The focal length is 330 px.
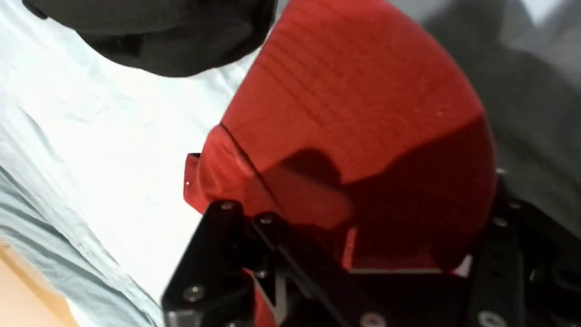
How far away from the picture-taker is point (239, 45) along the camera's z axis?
0.644 feet

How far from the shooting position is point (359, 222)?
0.410ft

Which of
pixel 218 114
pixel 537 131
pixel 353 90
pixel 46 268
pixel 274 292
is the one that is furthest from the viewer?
pixel 46 268

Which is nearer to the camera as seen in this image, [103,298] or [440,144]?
[440,144]

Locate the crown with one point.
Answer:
(226, 168)

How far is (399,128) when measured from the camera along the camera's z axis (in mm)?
125

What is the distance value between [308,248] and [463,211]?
5.7 centimetres

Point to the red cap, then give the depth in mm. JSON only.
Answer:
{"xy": [354, 136], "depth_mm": 130}

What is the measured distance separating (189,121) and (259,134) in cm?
19.6

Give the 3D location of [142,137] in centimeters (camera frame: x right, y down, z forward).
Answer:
(-17.7, -3.2, 39.5)

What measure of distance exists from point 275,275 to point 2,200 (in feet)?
4.595

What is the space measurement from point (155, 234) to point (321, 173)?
51.9 centimetres

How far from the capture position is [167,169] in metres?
0.406

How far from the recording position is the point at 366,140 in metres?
0.129

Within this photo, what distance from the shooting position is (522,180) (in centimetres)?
17.0

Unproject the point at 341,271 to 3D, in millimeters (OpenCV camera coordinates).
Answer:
(13, 29, 89)

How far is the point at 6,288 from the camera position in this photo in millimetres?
1279

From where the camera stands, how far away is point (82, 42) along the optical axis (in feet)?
1.152

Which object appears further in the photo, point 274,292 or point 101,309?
point 101,309
